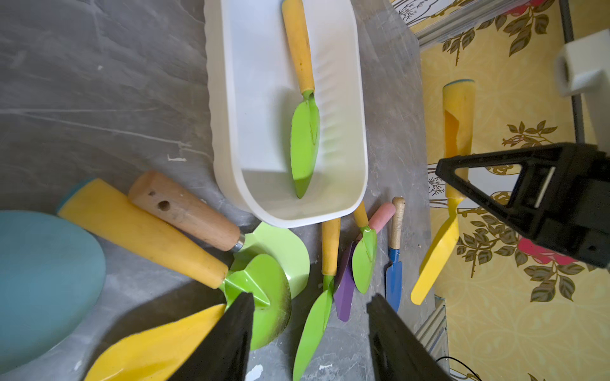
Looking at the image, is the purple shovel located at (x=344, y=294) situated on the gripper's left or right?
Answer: right
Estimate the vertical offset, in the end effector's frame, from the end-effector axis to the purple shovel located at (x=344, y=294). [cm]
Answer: 15.9 centimeters down
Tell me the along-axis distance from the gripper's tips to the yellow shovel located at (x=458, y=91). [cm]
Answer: 14.0 centimeters
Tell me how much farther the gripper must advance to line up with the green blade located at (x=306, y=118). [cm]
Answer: 16.5 centimeters
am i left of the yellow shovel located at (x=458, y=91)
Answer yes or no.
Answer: yes
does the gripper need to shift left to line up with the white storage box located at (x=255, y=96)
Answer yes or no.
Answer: yes
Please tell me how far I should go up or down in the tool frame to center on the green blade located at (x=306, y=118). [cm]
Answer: 4.6 centimeters up
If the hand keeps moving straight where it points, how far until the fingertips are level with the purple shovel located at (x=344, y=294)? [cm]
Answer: 12.7 centimeters
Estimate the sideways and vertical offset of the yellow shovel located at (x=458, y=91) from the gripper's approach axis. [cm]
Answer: 13.5 centimeters right; 7.2 centimeters up
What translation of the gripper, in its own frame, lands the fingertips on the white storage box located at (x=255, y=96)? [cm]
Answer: 5.2 centimeters left; 6.6 centimeters up; 17.2 centimeters forward
